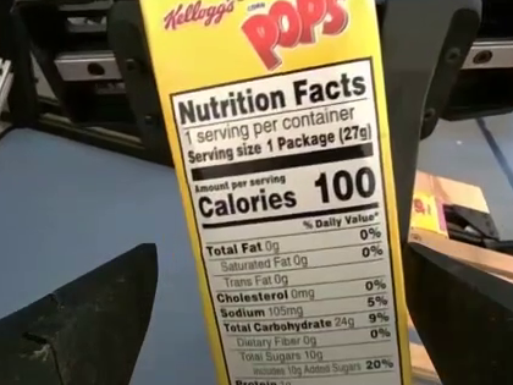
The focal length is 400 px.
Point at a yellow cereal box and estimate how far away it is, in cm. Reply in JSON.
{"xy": [268, 62], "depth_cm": 6.9}
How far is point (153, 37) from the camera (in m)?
0.071
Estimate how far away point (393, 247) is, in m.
0.075
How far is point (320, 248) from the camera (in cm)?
7.6
